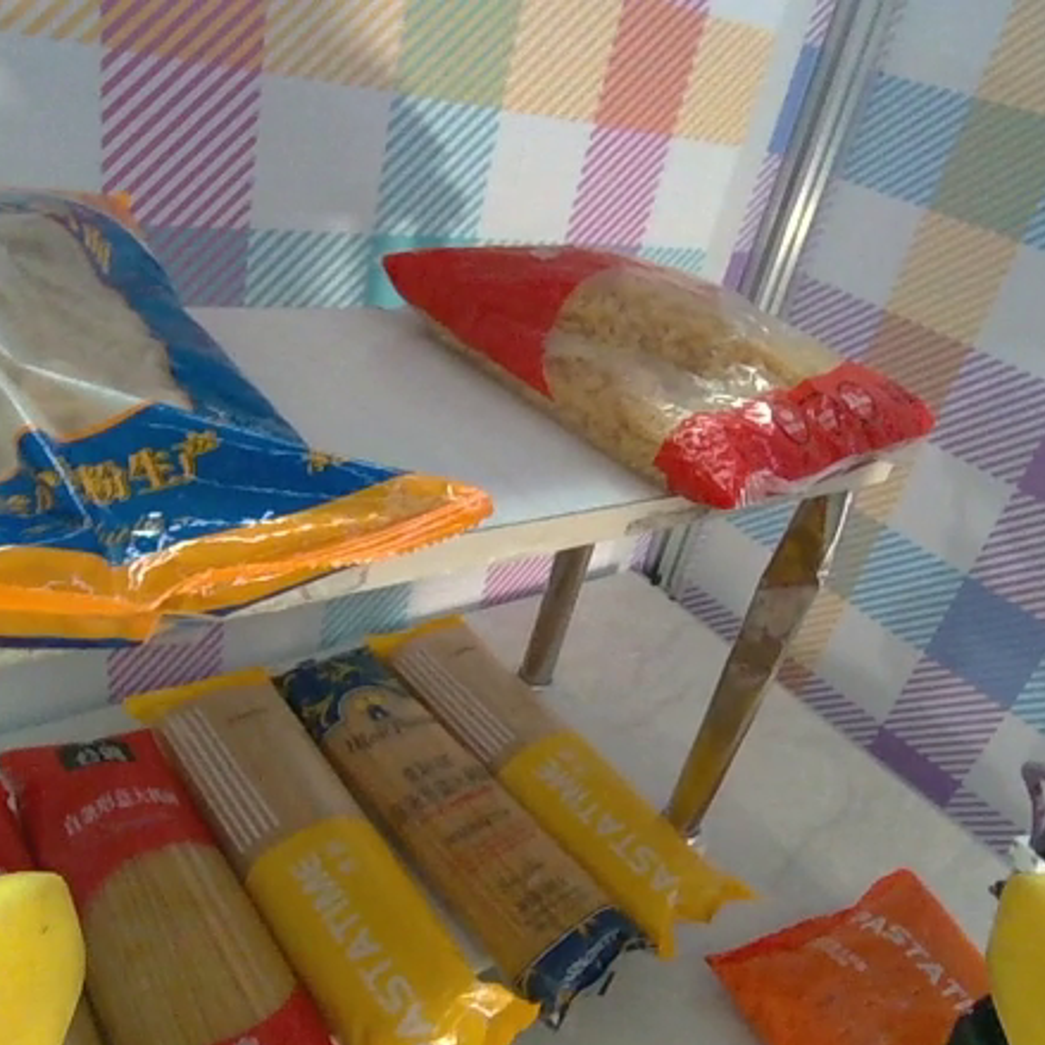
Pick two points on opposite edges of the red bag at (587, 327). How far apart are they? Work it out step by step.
True size ≈ 21.0 cm
Edges: (443, 247), (842, 470)
Apparent size = √((842 - 443)² + (470 - 247)²) = 457 px
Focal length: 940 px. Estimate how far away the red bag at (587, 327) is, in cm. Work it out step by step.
Depth = focal length × true size / apparent size = 940 × 21.0 / 457 = 43.2 cm
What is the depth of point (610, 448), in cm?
37.6
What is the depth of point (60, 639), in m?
0.196
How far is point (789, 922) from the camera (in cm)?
65.4
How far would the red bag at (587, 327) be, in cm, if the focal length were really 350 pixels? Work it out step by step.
Depth = focal length × true size / apparent size = 350 × 21.0 / 457 = 16.1 cm
